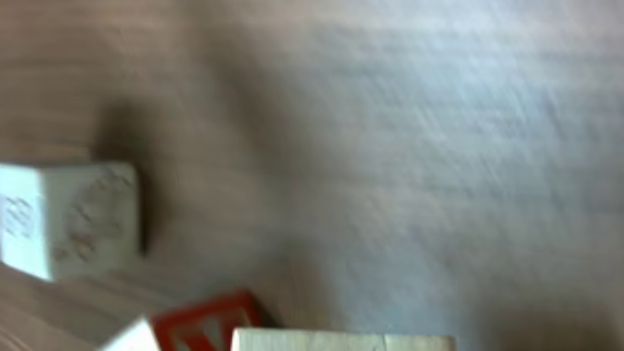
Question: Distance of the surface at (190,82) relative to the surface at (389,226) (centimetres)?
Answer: 7.0

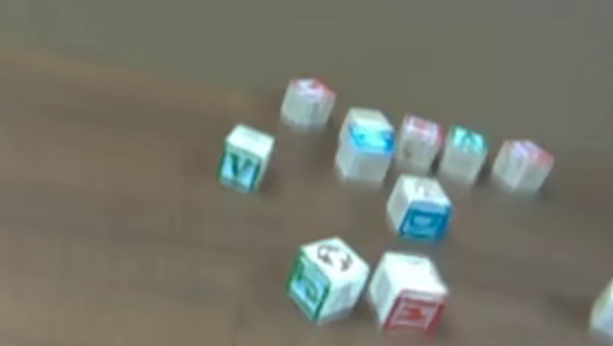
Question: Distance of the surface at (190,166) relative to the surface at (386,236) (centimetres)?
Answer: 14.4

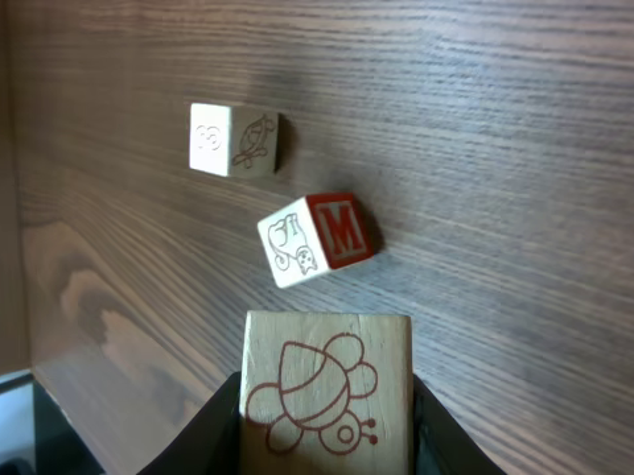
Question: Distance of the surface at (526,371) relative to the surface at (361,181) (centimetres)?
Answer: 9.3

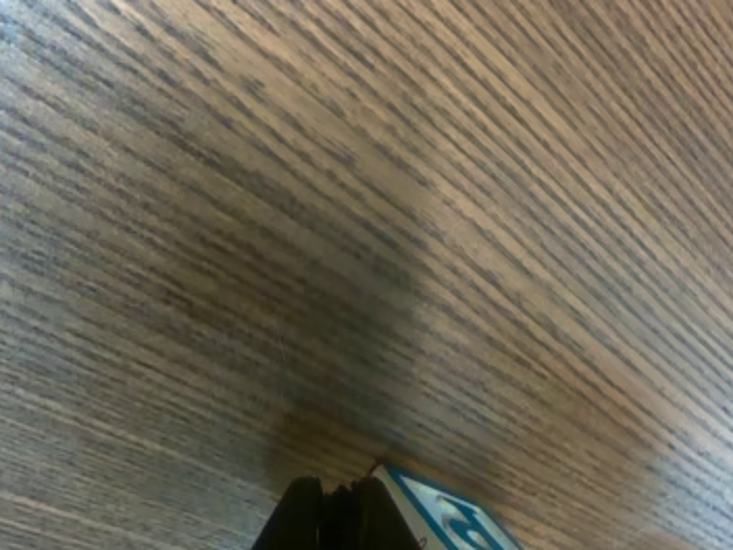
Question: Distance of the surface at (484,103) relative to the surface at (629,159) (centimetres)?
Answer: 3.5

